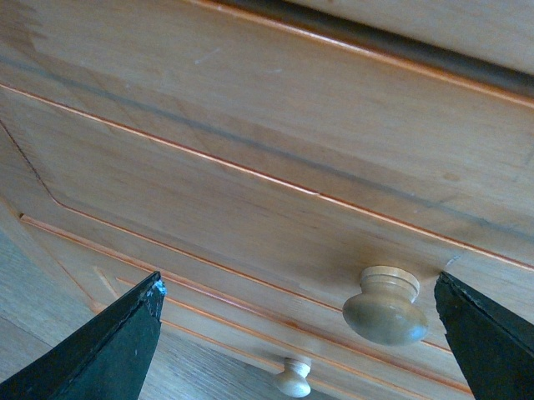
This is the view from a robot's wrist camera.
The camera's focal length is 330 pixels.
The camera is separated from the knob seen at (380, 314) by four inches.
